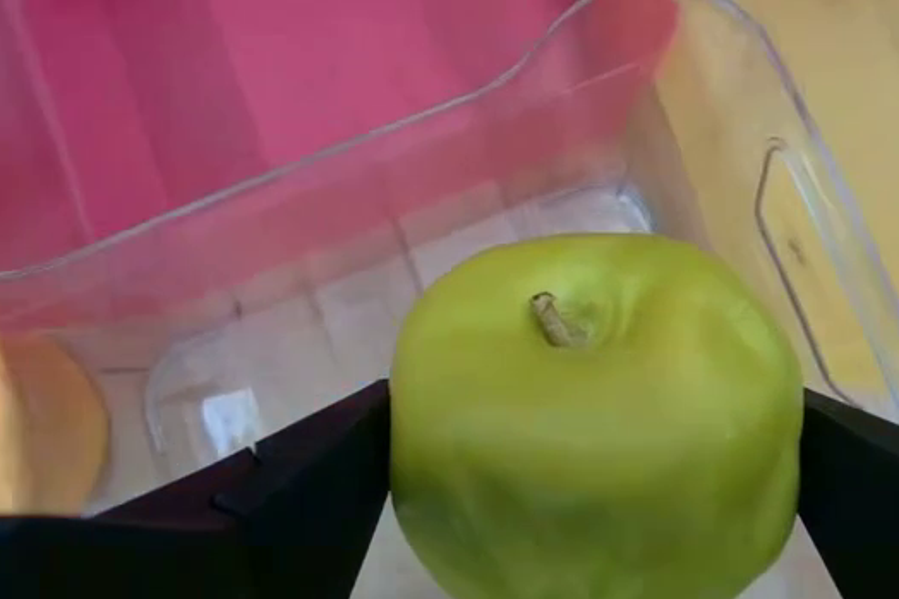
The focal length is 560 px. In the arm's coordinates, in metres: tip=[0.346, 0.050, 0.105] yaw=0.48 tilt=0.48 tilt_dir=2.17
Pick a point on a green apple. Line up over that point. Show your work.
Green apple: at (596, 447)
Going straight down, the gripper lands at: (587, 401)
Offset right in the picture ≈ -0.001 m
Offset up in the picture ≈ -0.004 m
Picture right, in the arm's axes = (cos(yaw), sin(yaw)) = (cos(0.48), sin(0.48)) = (0.887, 0.462)
Picture up, in the arm's axes = (-sin(yaw), cos(yaw)) = (-0.462, 0.887)
Move = offset right × picture right + offset up × picture up = -0.001 × (0.887, 0.462) + (-0.004) × (-0.462, 0.887) = (0.001, -0.004) m
Goal = tip + move = (0.346, 0.050) + (0.001, -0.004) = (0.347, 0.046) m
Distance to move = √(0.001² + (-0.004)²) = 0.004 m
Lined up before moving (within 0.02 m)? 0.004 < 0.02, so yes
